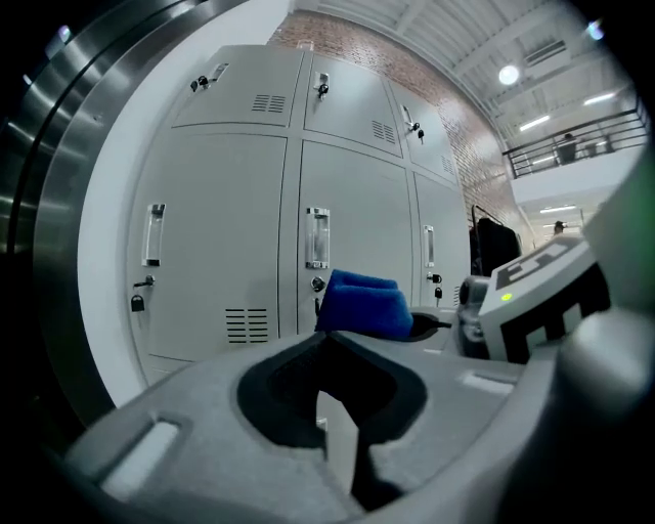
### Camera-to-cloth range (centimetres)? A rough figure will do.
12

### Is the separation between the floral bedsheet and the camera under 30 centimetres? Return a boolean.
Not in this picture.

